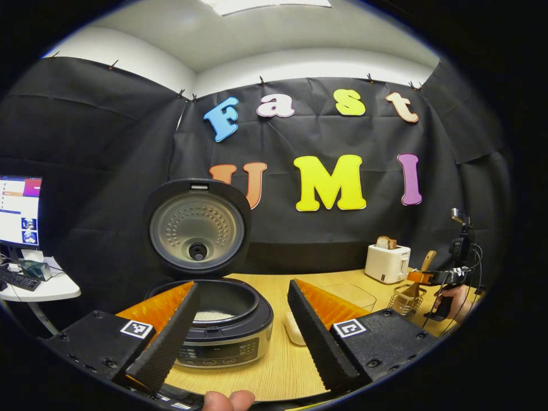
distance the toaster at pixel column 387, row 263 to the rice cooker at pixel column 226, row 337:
67.9 centimeters
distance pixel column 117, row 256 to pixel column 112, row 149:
63.4 centimeters
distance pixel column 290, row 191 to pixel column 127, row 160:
88.2 centimeters
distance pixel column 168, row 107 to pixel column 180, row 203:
113.0 centimeters
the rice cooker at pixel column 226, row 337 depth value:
15.8 centimeters
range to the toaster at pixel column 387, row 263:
59.3 centimeters
